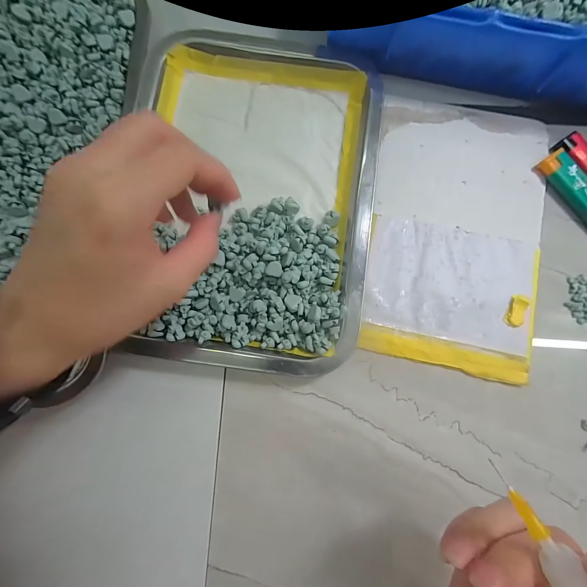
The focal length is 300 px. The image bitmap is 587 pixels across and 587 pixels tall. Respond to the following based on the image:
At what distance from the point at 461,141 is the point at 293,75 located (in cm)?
15.4

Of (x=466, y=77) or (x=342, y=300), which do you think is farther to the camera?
(x=466, y=77)

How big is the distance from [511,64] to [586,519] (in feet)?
1.121

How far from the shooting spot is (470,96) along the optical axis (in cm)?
25.9

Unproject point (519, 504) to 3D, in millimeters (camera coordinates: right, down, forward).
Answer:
(90, 84, 122)

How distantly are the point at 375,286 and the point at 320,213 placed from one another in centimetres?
7.4

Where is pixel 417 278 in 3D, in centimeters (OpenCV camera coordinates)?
(9.7, -1.2, 23.7)

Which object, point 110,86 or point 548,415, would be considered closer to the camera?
point 548,415

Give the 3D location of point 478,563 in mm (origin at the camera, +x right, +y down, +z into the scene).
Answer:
(77, 113, 126)

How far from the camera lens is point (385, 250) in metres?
0.241

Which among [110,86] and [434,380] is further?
[110,86]

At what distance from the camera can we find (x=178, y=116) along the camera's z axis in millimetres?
257

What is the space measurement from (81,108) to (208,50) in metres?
0.116

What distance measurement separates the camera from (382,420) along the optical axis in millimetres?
227

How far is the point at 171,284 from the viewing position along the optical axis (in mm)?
140

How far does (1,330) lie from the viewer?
0.403 ft

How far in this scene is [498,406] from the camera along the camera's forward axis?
22.6cm

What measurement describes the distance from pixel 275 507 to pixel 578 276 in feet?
0.961

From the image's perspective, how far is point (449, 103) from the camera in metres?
0.260

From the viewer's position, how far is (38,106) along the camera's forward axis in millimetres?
247

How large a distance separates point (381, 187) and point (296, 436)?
209 mm
